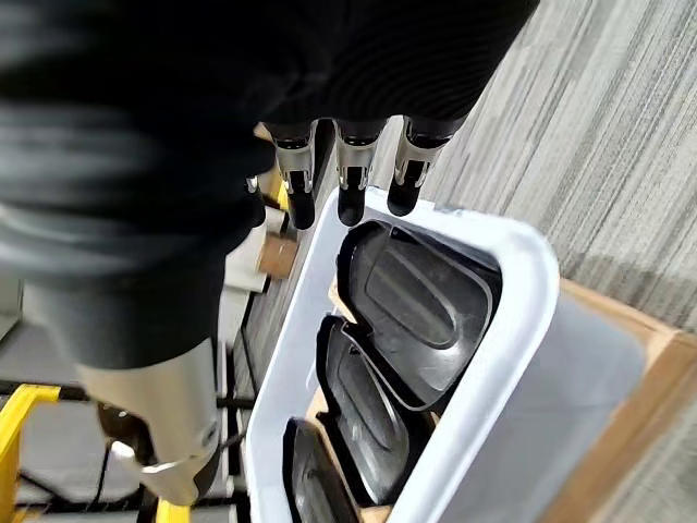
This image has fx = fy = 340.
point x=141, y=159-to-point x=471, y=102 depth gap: 0.04 m
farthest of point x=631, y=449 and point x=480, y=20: Point x=631, y=449
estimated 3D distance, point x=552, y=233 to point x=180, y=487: 0.69 m
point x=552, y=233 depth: 0.61 m
